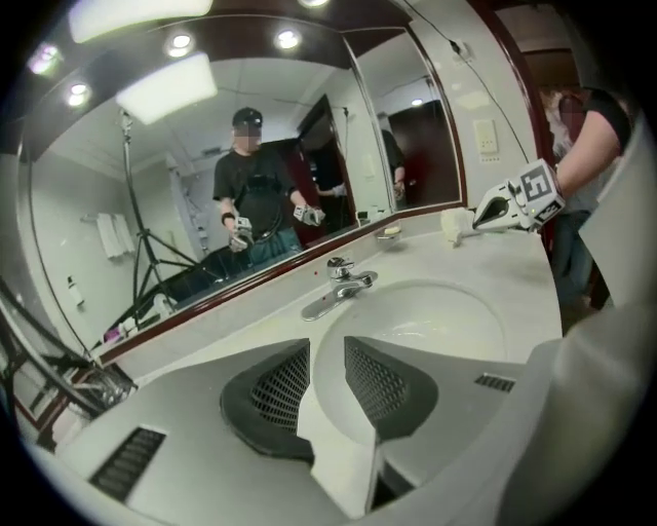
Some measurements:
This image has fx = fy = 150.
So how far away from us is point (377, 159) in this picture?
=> 0.907 m
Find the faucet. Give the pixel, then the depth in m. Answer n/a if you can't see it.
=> (339, 288), 0.402 m
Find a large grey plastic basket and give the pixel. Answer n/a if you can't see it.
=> n/a
